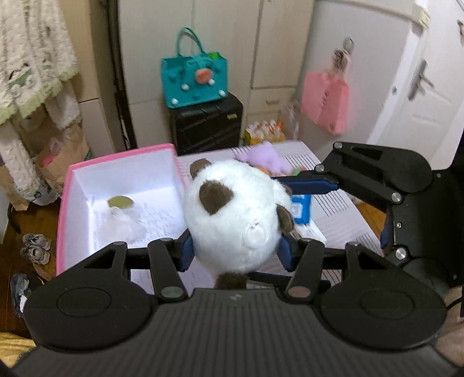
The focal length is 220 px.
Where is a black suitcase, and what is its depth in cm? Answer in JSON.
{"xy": [210, 126], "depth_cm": 100.3}
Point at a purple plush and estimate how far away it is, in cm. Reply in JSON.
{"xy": [263, 156], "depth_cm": 49.4}
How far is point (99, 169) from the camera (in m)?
0.338
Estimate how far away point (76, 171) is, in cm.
31.6
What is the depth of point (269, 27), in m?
0.949
